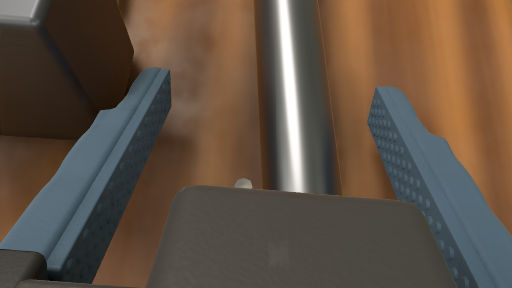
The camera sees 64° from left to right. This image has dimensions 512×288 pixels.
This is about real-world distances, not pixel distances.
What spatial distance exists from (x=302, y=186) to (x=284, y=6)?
79mm

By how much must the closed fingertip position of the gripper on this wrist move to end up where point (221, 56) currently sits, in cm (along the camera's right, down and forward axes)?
(-2.3, -2.2, 2.9)

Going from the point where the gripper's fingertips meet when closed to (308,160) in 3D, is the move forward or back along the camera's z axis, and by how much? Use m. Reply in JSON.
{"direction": "back", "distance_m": 0.024}

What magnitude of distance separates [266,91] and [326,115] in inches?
0.99

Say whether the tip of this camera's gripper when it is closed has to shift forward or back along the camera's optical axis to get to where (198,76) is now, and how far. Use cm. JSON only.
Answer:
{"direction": "forward", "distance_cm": 2.4}

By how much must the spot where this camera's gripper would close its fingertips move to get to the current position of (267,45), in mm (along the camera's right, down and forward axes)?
(-2, -21, 2)

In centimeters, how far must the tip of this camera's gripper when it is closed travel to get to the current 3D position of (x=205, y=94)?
3.5

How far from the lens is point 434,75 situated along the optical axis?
0.197 meters

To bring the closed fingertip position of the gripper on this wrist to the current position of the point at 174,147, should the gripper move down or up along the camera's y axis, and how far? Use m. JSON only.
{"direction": "down", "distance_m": 0.021}

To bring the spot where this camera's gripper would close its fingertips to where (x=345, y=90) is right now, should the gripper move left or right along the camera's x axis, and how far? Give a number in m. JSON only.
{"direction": "right", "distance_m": 0.035}

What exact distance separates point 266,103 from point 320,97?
2.1 cm

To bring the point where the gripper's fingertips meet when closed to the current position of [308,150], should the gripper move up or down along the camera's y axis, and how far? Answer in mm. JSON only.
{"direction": "down", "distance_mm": 22}

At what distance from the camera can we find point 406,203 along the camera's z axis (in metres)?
0.051

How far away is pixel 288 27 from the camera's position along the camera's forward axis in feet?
0.550

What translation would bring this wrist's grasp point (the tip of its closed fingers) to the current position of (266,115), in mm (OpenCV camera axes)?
(-2, 9, -10)

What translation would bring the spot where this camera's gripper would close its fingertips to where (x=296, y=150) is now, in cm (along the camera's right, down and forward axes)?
(0.8, 2.2, -2.3)

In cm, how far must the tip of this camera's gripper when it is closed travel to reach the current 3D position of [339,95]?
4.0

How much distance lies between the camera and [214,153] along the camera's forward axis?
0.574 feet

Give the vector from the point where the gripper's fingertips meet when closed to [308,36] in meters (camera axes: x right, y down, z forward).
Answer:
(0.015, -0.024, 0.000)

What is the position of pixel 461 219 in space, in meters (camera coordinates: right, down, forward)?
(0.049, 0.018, 0.097)
